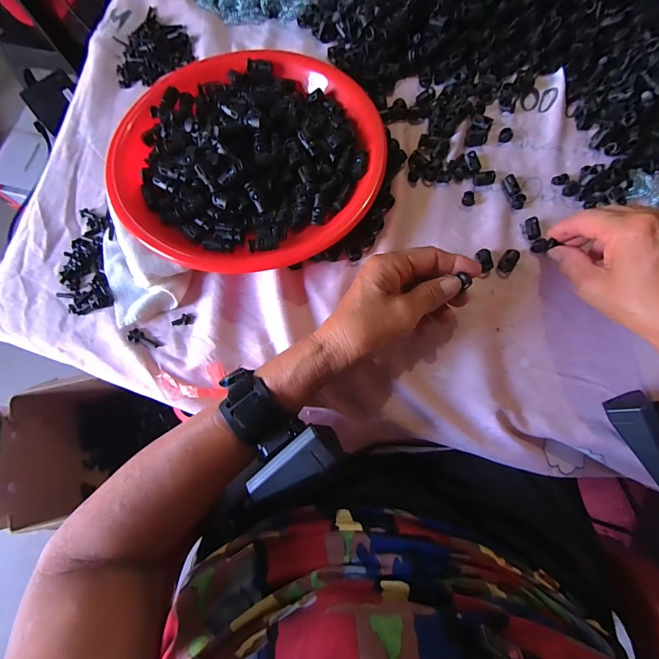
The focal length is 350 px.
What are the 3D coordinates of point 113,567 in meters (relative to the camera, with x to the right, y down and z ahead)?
(-0.135, 0.148, 0.219)

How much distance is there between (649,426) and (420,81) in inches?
15.32

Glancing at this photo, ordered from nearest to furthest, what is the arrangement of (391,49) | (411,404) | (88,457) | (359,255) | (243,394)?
(243,394), (411,404), (359,255), (391,49), (88,457)

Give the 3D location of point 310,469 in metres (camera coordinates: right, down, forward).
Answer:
(-0.013, 0.099, 0.247)

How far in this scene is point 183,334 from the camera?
0.32 m

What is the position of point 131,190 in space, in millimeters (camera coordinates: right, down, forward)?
(-188, -132, 333)

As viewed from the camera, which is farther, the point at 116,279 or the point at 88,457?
the point at 88,457

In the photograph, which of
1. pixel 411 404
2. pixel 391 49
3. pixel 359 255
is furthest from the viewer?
pixel 391 49

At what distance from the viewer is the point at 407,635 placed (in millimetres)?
190

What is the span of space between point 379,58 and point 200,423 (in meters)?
0.40

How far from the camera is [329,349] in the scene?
24.5cm

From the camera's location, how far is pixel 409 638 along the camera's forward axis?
189 mm

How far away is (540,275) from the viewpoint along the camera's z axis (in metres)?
0.33

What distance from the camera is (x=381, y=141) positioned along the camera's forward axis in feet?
1.09

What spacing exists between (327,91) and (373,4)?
106mm

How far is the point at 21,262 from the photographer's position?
0.34 m

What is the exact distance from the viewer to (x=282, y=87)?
14.46 inches

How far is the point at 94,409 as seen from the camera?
0.76 meters

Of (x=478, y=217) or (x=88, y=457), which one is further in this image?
(x=88, y=457)

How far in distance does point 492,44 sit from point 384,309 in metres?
0.34

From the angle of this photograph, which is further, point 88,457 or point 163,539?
point 88,457

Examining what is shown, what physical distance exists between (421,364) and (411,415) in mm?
45

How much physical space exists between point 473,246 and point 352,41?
26.5cm
